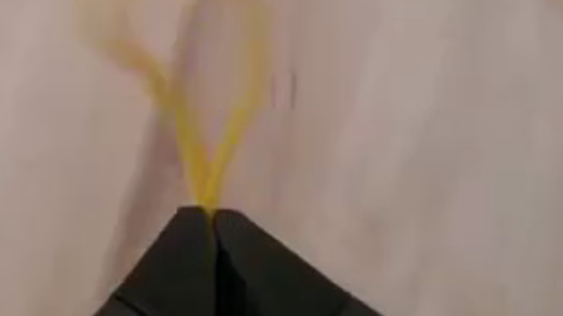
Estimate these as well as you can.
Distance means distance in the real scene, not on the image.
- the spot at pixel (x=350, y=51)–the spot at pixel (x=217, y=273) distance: 10.7 centimeters
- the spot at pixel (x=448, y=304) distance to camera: 16.7 centimeters
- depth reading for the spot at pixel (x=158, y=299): 7.4 centimeters
